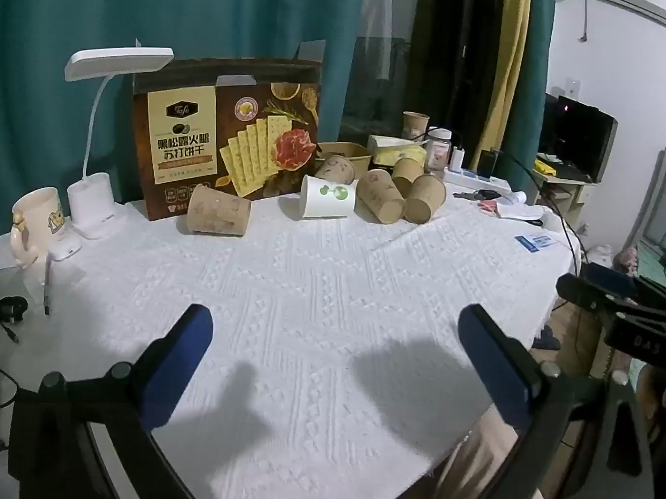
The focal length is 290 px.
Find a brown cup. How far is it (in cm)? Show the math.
Pixel: (212, 211)
Edges: (213, 232), (223, 192)
Size in the image = sqrt((223 - 213)^2 + (232 - 192)^2) = 41 px
Real size ≈ 5.9 cm
Distance from the camera = focal length * real size / size in the image = 290 * 5.9 / 41 = 41.7 cm
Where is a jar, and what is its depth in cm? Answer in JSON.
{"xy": [439, 138], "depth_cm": 73.0}
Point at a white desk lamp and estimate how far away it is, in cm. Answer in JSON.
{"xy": [98, 216], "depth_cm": 37.5}
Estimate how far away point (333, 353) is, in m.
0.268
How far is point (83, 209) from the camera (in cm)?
34.8
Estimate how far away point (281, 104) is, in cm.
46.6
